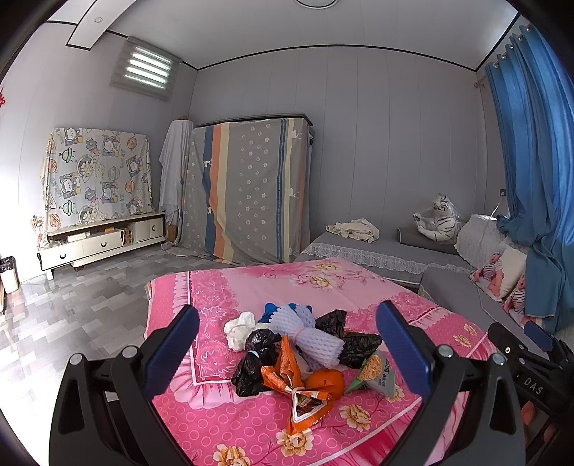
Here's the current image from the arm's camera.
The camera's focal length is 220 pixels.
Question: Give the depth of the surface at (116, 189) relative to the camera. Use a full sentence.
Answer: From where the picture was taken, the surface at (116, 189) is about 6.8 ft away.

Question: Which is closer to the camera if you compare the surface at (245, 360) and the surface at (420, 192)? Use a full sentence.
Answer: Of the two, the surface at (245, 360) and the surface at (420, 192), the one nearest the camera is the surface at (245, 360).

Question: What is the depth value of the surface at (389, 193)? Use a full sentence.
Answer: The distance between the lens and the surface at (389, 193) is 7.5 ft.

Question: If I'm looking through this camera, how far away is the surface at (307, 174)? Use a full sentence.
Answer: In camera coordinates, the surface at (307, 174) has a depth of 7.5 ft.

